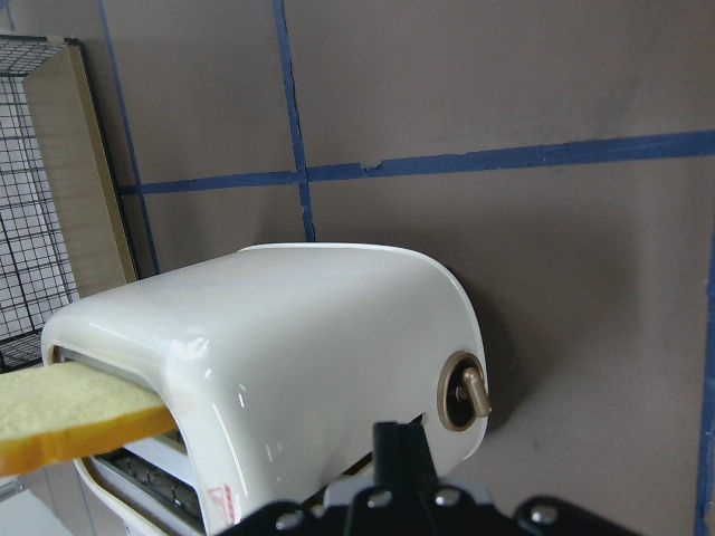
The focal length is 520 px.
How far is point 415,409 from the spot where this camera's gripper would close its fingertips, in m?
0.080

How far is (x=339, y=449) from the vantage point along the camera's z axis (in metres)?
0.203

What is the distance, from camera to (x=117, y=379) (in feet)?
0.800

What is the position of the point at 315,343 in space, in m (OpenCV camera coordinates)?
(-0.020, 0.032, 0.212)

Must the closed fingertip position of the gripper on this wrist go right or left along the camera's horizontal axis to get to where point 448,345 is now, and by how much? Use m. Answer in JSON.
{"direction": "right", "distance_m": 0.032}

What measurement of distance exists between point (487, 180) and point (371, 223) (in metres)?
0.087

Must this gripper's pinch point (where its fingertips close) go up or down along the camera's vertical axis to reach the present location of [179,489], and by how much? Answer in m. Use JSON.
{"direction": "down", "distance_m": 0.051}

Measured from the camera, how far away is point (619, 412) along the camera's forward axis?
0.841 feet

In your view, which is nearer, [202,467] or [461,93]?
[202,467]

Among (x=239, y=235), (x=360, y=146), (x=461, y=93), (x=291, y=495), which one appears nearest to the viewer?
(x=291, y=495)

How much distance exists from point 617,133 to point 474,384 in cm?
13.3

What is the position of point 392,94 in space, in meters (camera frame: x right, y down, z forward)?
(0.016, -0.097, 0.295)

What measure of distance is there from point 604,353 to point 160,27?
410 mm

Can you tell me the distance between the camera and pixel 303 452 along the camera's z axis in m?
0.192

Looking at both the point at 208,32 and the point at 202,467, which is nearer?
the point at 202,467

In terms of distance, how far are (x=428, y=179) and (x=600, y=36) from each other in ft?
0.361

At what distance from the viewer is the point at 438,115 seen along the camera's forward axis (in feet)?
0.917

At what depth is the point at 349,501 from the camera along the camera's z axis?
11.9 centimetres

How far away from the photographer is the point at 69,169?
576 mm

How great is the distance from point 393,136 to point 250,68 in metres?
0.133

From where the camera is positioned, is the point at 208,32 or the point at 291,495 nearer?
the point at 291,495

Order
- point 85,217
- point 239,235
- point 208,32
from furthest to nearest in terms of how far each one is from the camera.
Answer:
point 85,217, point 239,235, point 208,32

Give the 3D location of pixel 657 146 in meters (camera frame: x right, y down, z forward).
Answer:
(0.123, -0.049, 0.216)

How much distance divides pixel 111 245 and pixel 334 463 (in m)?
0.453

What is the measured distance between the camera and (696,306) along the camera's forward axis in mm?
222

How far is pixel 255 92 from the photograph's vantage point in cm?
36.9

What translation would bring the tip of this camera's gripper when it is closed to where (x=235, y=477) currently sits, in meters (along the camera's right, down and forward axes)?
(-0.058, 0.017, 0.027)
